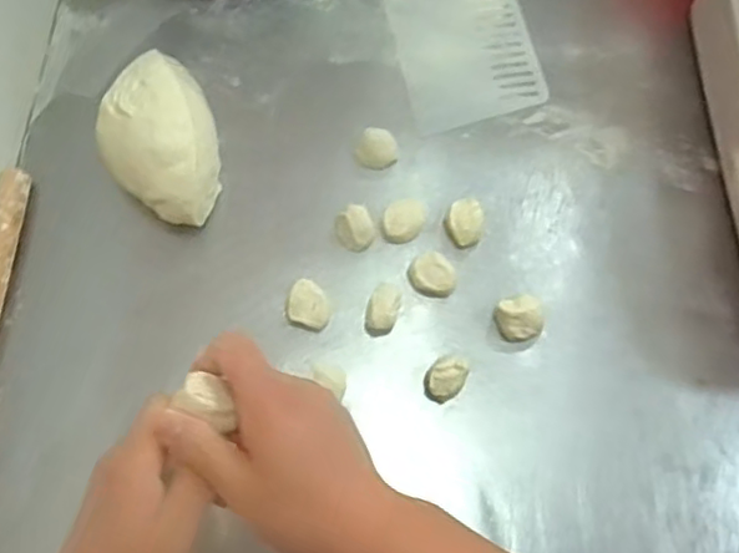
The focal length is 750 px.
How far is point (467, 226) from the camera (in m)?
0.57
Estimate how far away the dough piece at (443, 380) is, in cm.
53.8
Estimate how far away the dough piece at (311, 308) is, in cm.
56.4
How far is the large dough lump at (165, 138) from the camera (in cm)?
60.2
